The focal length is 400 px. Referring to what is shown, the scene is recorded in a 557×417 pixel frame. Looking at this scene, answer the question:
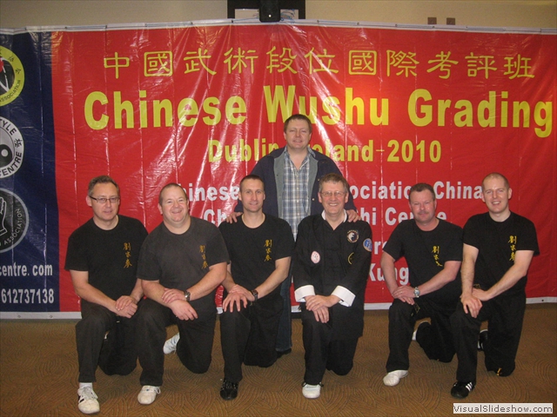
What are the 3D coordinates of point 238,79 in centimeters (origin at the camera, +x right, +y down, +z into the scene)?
(-37, -117, 365)

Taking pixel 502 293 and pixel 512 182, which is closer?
pixel 502 293

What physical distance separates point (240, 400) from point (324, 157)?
1.81 meters

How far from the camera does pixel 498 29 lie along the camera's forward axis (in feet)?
12.3

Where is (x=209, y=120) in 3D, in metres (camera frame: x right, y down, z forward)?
(-0.63, -0.80, 3.67)

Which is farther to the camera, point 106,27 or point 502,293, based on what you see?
point 106,27

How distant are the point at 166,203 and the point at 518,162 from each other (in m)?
3.29

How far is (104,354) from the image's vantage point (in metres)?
2.54

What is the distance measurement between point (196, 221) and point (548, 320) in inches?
127

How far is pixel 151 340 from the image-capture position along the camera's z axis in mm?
2367

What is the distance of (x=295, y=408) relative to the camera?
2.28 metres

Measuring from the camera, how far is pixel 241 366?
270cm

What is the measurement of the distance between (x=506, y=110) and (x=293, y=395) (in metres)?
3.21

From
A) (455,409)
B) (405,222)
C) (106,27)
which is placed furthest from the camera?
(106,27)

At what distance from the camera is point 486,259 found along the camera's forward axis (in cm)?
260

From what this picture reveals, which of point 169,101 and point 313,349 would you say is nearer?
point 313,349

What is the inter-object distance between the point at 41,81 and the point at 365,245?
3220 millimetres

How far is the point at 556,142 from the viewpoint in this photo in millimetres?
3873

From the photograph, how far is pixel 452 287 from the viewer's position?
269cm

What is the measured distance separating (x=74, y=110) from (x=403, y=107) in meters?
3.01

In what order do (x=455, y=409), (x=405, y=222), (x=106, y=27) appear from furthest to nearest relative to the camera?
(x=106, y=27) > (x=405, y=222) > (x=455, y=409)

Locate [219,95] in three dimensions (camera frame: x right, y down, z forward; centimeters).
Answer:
(-53, -103, 366)

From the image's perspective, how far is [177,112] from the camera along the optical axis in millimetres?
3650
